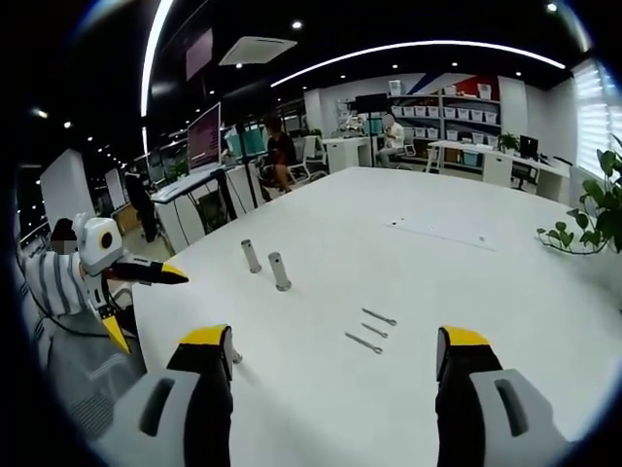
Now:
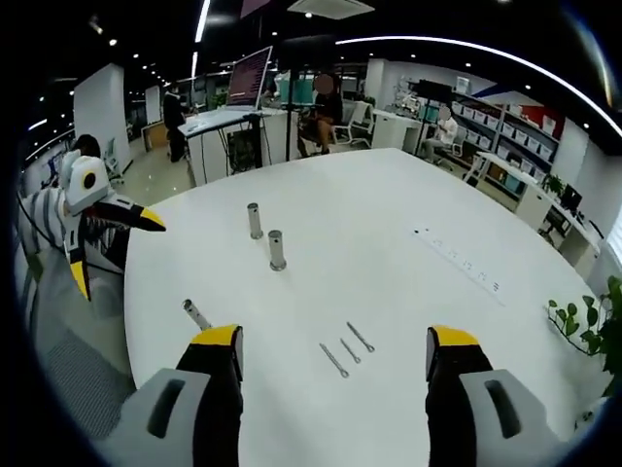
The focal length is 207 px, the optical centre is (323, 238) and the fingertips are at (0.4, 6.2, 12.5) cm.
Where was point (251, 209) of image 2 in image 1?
[245, 245]
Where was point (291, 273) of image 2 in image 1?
[298, 289]
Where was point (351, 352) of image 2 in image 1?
[376, 331]
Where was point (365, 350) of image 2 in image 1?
[388, 325]
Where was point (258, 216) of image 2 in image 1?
[252, 250]
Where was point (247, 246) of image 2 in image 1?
[250, 279]
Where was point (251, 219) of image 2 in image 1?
[247, 254]
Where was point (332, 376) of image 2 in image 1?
[366, 354]
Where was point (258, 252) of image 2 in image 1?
[261, 281]
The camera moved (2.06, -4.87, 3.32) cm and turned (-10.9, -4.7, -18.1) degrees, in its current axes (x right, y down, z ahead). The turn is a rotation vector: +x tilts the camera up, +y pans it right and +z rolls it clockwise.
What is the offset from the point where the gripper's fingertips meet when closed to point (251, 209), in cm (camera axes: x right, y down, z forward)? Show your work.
Match in image 1: (245, 245)
Lens distortion: small
With the camera's turn undone = (245, 245) rotated by (10.9, 4.7, 18.1) degrees = (270, 184)
Disparity in y = 184 − 209 = -25 px
Pixels from centre = 184 − 238 = -54 px
Depth = (focal length × move down − pixels from centre × move ahead) / disparity = (207 × (-4.87) − (-54) × 3.32) / (-25) = (-1008.09 − (-179.28)) / (-25) = -828.81 / (-25) = 33.2 cm
Right of the camera ≈ -12.3 cm
Down from the camera ≈ -4.9 cm
From the fingertips = (right, down, depth) − fingertips = (-12.3, -4.9, 33.2) − (0.4, 6.2, 12.5) = (-12.7, -11.1, 20.7) cm
Is that point where the fingertips would close? no
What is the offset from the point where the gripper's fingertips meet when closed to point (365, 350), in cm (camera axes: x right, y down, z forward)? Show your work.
Match in image 1: (388, 325)
Lens distortion: too large to triangulate
Depth by eye ≈ 22.5 cm
Right of the camera ≈ 5.2 cm
Down from the camera ≈ 13.9 cm
From the fingertips = (right, down, depth) − fingertips = (5.2, 13.9, 22.5) − (0.4, 6.2, 12.5) = (4.8, 7.7, 10.0) cm
Is that point where the fingertips would close? no
